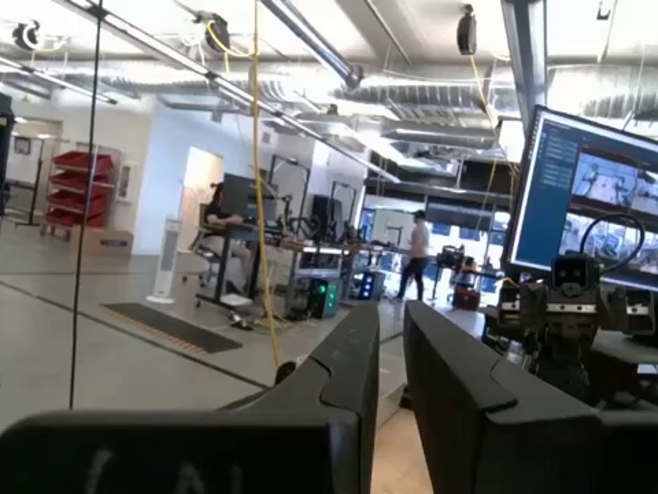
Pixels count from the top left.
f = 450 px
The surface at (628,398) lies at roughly 0.85 m from the camera.
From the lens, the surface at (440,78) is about 3.93 m away.
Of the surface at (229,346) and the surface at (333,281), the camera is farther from the surface at (333,281).
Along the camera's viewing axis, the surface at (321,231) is 5.48 m out.
